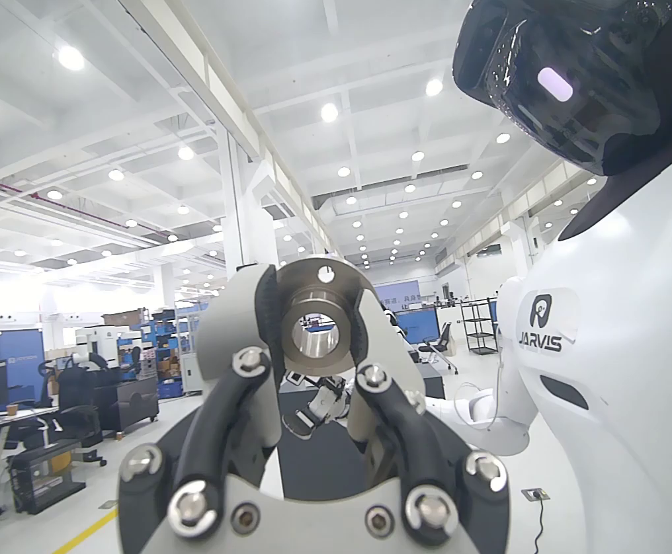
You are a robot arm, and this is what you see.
**Compute the depth of pixel 424,301 in camera coordinates. Answer in metres.**
about 6.80 metres

**Does pixel 471,352 fall at a range of less than 10 metres from the camera?**
yes

**Which of these is closer to the viewer: pixel 341,79 or pixel 571,8?**
pixel 571,8

